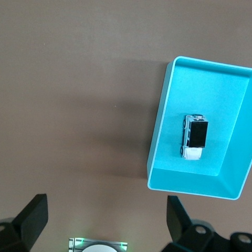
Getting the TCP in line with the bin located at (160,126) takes ten centimetres to the right and three centimetres up.
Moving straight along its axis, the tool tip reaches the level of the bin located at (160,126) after thirty centimetres.
